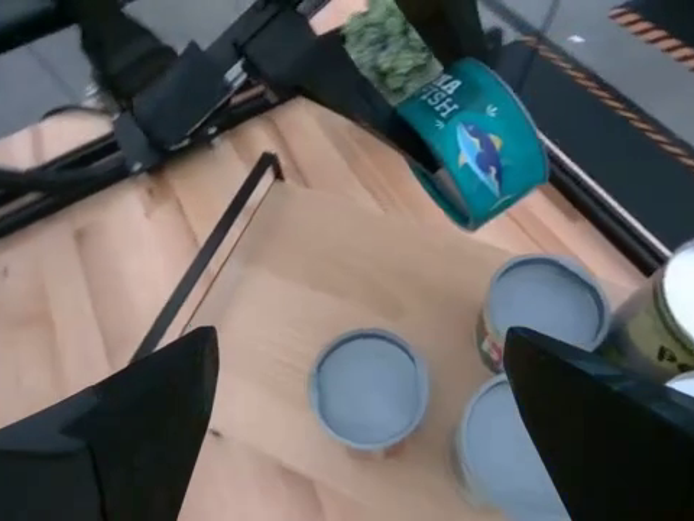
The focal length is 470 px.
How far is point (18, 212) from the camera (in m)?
0.600
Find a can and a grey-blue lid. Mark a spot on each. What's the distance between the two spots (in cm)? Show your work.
Can: pixel (545, 297), depth: about 26.5 cm
Grey-blue lid: pixel (367, 382), depth: about 25.8 cm
Gap across the image: about 11.2 cm
Depth gap = 26.5 - 25.8 = 0.7 cm
Straight-line distance = sqrt(gap across the image^2 + depth gap^2) = sqrt(11.2^2 + 0.7^2) = 11.2 cm
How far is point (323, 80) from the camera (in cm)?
17.3
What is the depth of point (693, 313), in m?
0.207
